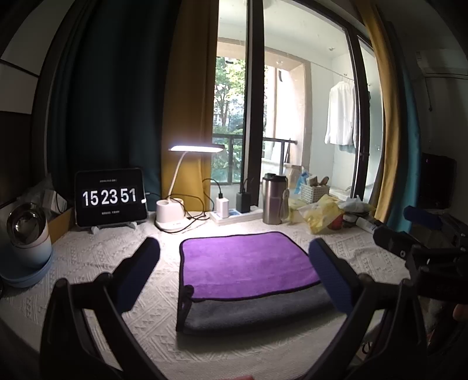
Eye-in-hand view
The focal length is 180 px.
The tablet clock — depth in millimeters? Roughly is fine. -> 471 millimetres
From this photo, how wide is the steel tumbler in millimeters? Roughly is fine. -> 85 millimetres
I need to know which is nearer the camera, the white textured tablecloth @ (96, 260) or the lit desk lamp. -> the white textured tablecloth
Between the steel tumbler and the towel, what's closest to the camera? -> the towel
